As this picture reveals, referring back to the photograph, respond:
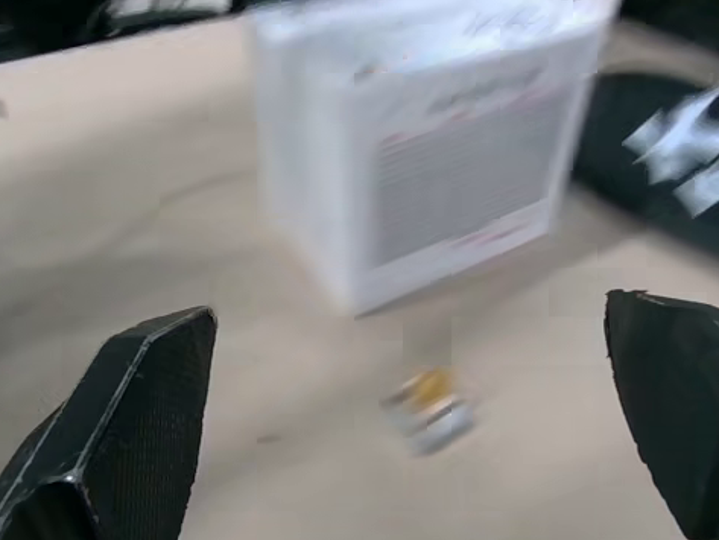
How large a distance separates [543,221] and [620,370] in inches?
11.38

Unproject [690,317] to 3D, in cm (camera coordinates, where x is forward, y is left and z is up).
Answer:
(7.9, -4.4, -0.6)

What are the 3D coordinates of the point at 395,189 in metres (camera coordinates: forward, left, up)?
(0.303, -0.018, 0.041)

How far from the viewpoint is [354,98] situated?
0.26 meters

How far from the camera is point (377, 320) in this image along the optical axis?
362 millimetres

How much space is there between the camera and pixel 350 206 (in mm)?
295

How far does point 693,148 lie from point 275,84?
1.024 feet

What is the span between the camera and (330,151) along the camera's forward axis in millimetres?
286

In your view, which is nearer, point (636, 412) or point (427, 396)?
point (636, 412)

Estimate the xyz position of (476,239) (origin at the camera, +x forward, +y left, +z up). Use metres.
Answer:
(0.354, -0.069, 0.018)

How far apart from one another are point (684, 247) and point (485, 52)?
218 mm

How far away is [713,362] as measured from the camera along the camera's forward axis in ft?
0.24

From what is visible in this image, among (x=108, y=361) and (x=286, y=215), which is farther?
(x=286, y=215)

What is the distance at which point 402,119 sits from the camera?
282 mm

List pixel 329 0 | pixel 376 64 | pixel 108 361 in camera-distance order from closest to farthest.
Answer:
pixel 108 361, pixel 376 64, pixel 329 0

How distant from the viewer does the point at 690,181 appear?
0.41 m

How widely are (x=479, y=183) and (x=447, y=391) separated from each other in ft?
0.38

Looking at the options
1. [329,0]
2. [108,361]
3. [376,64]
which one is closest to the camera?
[108,361]

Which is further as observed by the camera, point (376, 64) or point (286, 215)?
point (286, 215)

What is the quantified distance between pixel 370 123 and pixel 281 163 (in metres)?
0.10

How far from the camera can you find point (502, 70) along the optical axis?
0.29 metres

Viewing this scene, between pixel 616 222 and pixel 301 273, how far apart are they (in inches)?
9.00

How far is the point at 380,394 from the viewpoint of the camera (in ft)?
1.05
